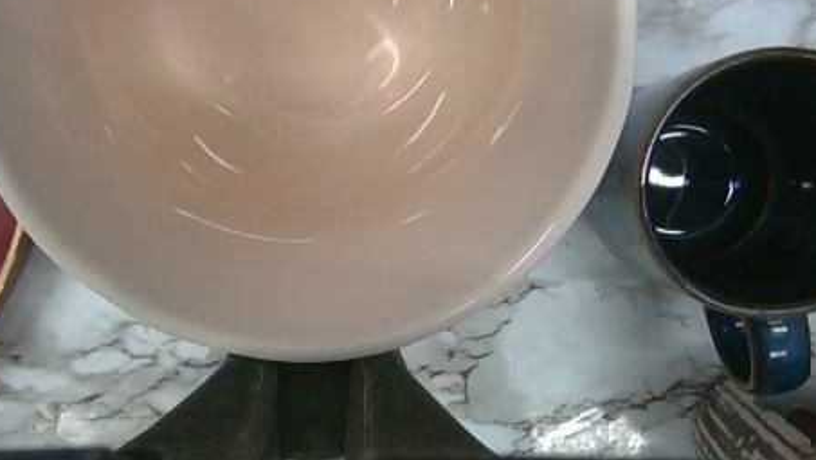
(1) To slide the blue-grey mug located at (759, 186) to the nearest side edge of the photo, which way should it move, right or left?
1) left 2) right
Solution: 2)
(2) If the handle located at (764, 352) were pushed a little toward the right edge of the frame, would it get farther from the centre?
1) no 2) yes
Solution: 2)
